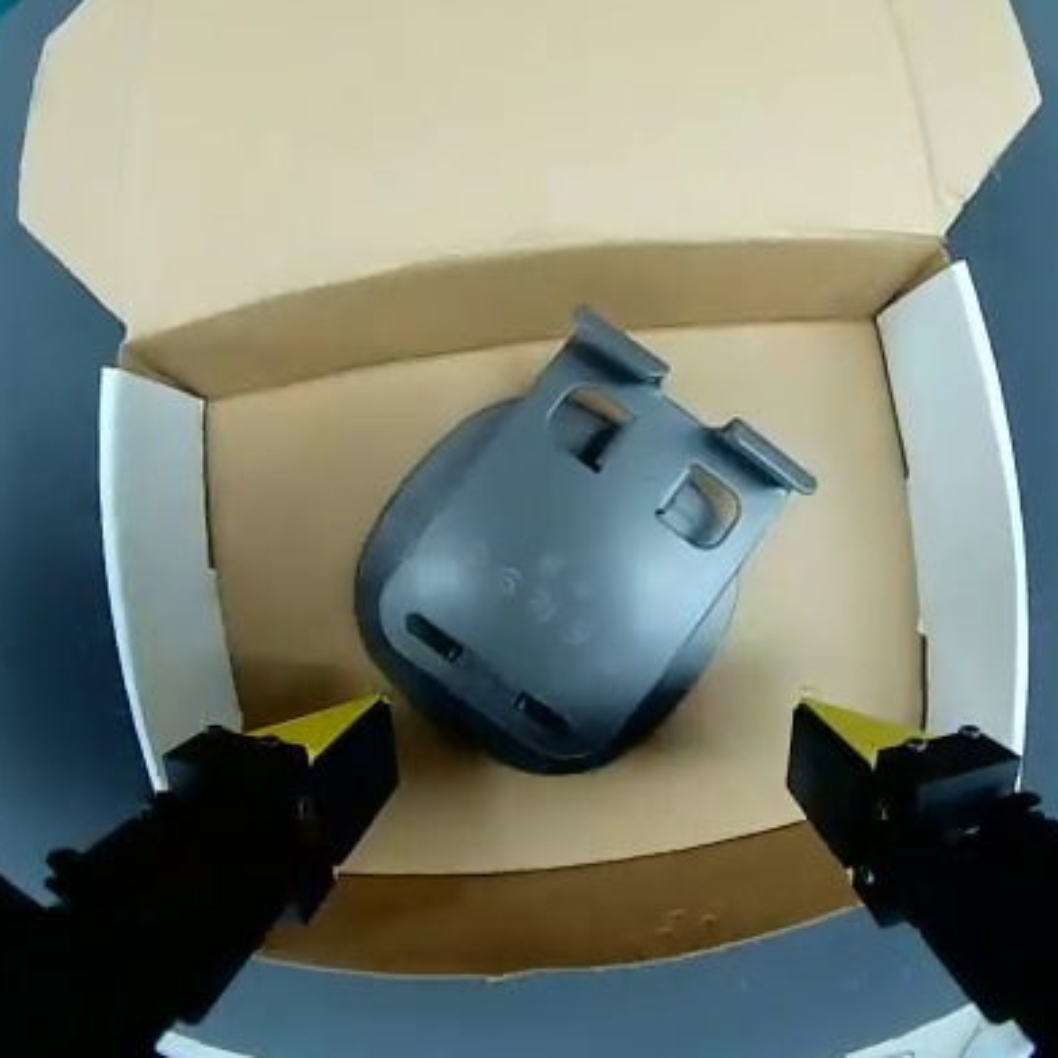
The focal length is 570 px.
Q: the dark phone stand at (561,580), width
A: The dark phone stand at (561,580): about 8.0 cm.
